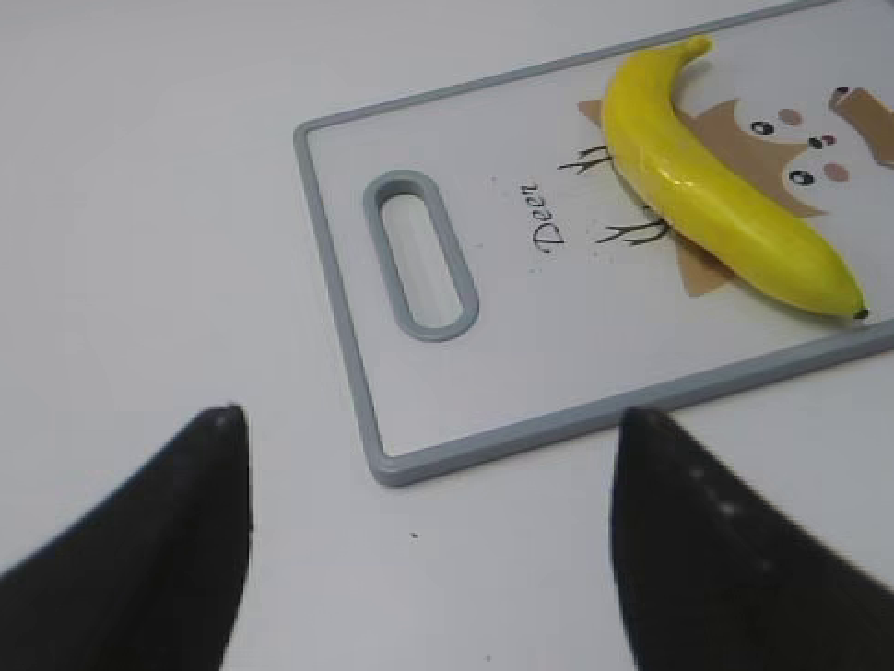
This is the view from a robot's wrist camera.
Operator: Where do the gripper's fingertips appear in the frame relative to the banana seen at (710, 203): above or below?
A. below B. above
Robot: A
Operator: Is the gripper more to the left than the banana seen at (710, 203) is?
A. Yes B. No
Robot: A
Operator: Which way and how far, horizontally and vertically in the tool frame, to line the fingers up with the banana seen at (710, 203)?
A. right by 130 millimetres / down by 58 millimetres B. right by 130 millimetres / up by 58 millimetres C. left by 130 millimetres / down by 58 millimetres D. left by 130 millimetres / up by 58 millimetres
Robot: A
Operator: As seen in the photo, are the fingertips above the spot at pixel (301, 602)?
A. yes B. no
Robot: A
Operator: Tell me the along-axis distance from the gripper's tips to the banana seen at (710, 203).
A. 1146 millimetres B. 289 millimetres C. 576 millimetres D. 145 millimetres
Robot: B
